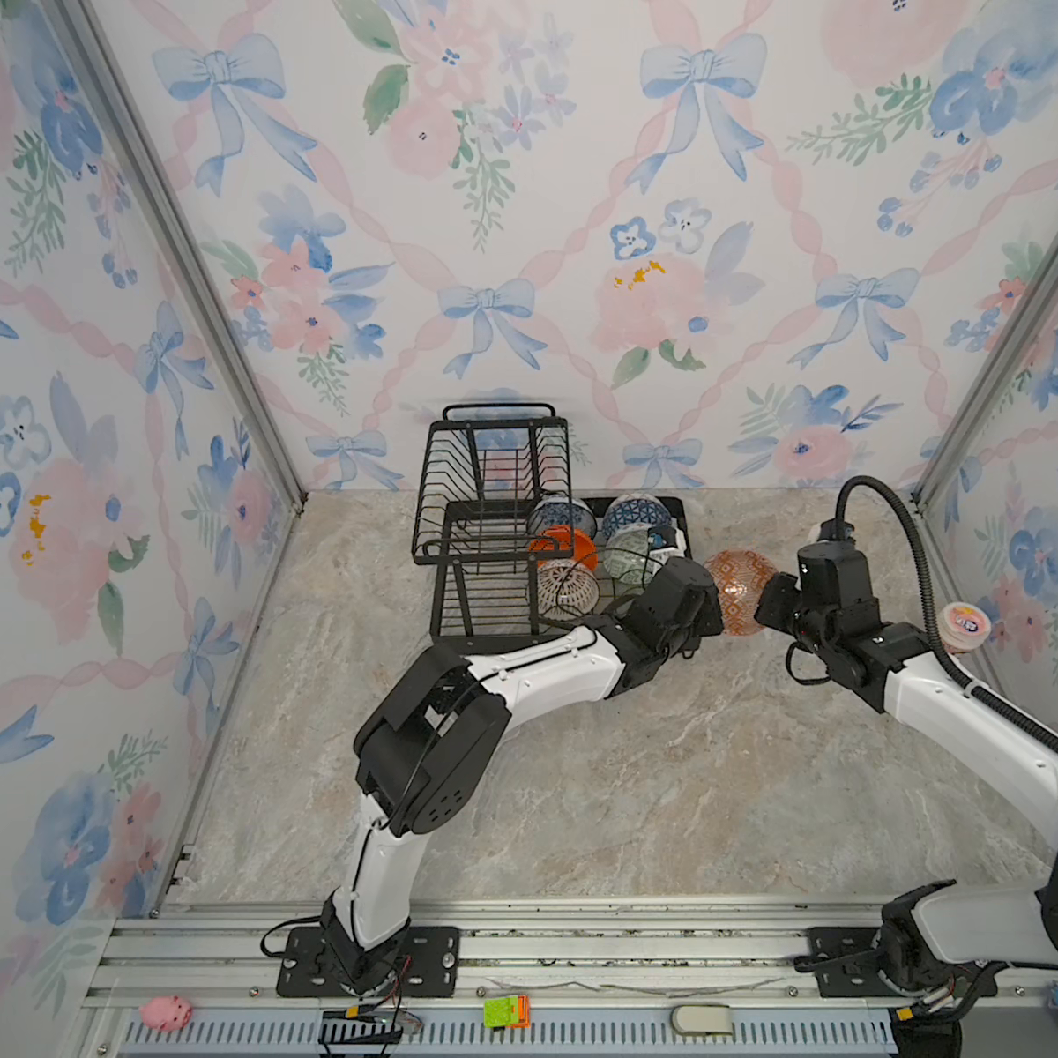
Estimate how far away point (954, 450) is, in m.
1.14
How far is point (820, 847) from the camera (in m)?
0.84
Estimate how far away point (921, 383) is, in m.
1.07
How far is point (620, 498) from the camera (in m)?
1.08
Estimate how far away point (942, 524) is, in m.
1.21
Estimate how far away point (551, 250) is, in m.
0.92
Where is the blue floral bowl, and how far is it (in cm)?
(557, 510), 112.0 cm
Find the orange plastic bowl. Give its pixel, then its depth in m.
(555, 544), 0.808 m
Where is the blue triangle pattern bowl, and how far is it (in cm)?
(635, 508), 112.6 cm
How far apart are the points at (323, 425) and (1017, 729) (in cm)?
107.2
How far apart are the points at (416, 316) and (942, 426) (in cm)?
89.8
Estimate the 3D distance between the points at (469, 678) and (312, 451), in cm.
81.0
